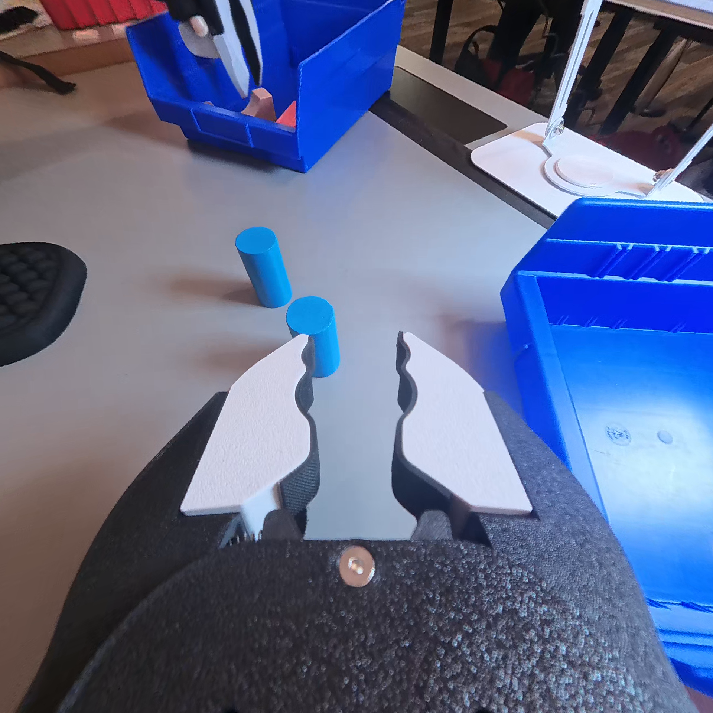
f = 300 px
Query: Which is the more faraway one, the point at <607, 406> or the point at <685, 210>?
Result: the point at <607, 406>
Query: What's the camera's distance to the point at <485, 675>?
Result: 3.9 centimetres
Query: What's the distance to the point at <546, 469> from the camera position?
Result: 6.9 centimetres
